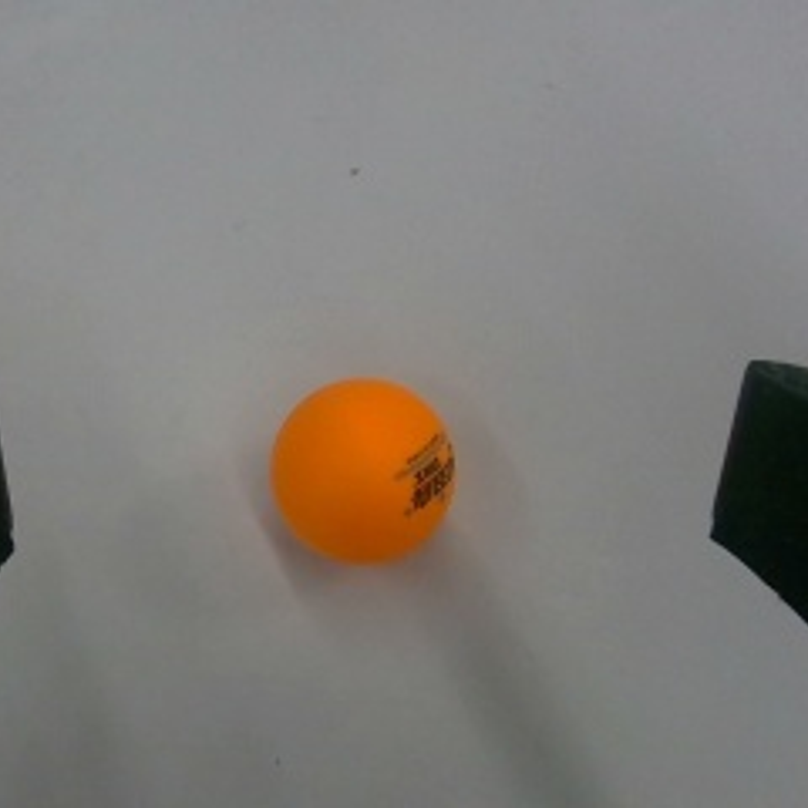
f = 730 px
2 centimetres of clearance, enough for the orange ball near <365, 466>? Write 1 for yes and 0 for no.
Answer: 0
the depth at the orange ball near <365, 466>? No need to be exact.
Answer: 14 centimetres
